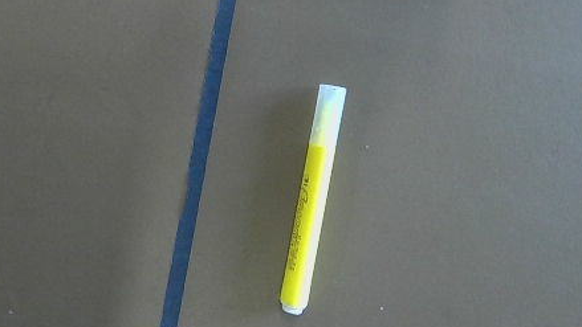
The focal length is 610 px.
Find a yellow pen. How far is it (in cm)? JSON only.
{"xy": [332, 95], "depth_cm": 35.0}
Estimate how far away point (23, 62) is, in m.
0.363
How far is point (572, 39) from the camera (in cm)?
36.0
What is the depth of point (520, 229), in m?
0.360
